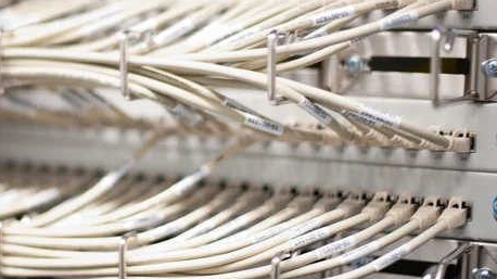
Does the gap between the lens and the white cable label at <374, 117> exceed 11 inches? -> yes
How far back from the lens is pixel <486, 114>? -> roughly 67.2 centimeters
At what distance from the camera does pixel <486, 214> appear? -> roughly 67.3 centimeters
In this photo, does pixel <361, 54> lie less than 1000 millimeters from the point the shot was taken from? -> yes
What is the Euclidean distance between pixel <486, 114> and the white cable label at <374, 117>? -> roughly 9.9 centimeters
